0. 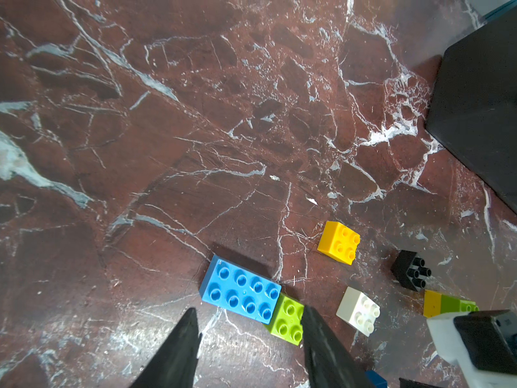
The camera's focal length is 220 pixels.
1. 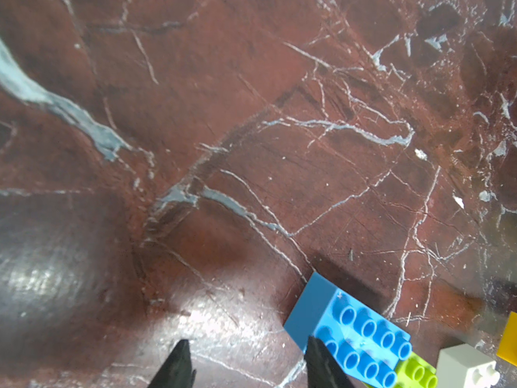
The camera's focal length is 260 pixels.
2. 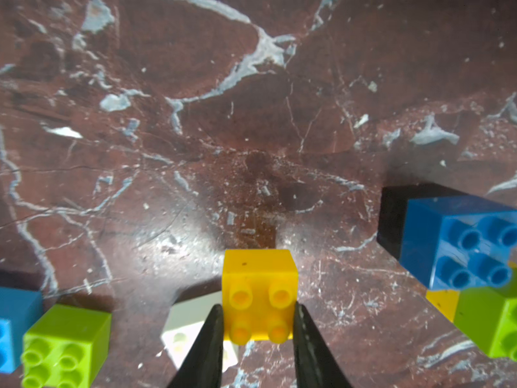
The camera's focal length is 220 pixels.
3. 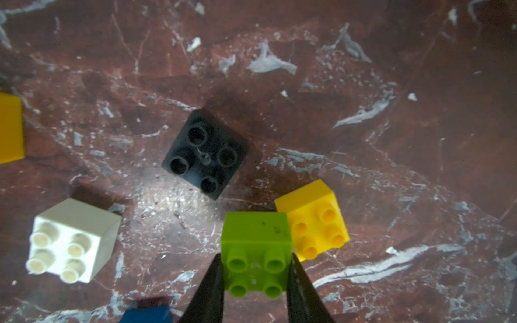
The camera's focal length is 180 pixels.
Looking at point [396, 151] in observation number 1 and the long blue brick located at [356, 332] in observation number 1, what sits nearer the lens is the long blue brick located at [356, 332] in observation number 1.
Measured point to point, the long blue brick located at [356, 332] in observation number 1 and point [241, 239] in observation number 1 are 7.1 centimetres apart.
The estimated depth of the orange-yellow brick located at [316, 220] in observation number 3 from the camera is 10.0 centimetres.
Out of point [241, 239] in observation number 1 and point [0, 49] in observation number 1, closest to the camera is point [0, 49] in observation number 1.
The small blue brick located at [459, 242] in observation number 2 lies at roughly 8.2 centimetres from the camera.
